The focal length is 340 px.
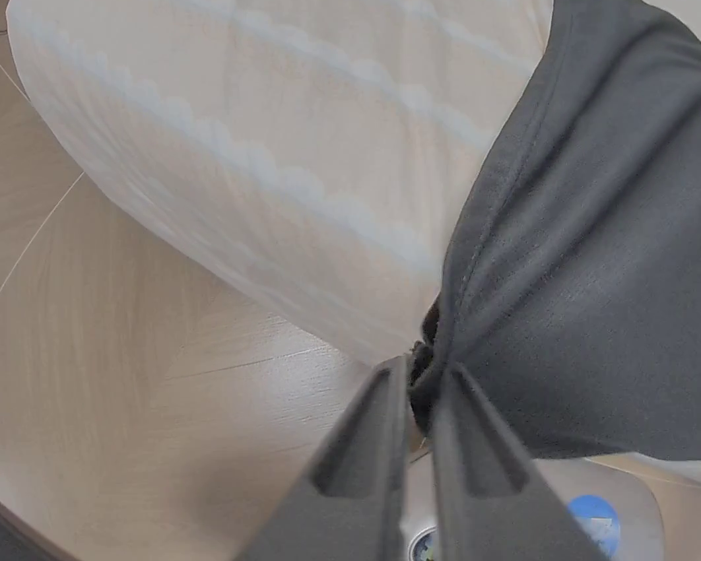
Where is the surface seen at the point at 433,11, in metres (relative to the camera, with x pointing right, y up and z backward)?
(0.050, 0.178, -0.178)

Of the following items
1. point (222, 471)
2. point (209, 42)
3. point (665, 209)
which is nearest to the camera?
point (665, 209)

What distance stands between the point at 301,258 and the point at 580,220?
5.53 inches

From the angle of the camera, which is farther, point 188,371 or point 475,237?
point 188,371

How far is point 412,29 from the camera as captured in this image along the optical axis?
6.82 inches

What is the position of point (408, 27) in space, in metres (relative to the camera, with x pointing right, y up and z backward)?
(0.032, 0.157, -0.174)

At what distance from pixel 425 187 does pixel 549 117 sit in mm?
80

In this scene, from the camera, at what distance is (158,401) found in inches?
20.88

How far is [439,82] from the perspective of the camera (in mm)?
166

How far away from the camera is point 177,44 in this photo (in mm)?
168

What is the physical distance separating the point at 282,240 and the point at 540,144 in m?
0.141

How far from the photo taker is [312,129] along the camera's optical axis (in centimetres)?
16.0

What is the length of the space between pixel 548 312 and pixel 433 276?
0.180 ft

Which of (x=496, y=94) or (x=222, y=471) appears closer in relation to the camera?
(x=496, y=94)

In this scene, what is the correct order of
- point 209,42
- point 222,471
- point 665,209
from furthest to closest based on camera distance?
point 222,471 → point 209,42 → point 665,209

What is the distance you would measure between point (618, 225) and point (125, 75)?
0.295 meters

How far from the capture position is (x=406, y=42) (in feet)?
0.562

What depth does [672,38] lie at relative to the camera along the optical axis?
0.518 ft

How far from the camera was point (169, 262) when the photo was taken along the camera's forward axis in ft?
1.875

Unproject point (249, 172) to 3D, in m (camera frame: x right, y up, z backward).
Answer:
(-0.051, 0.051, -0.163)

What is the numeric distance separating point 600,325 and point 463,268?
0.241 feet

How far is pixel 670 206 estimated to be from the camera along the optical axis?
0.134m
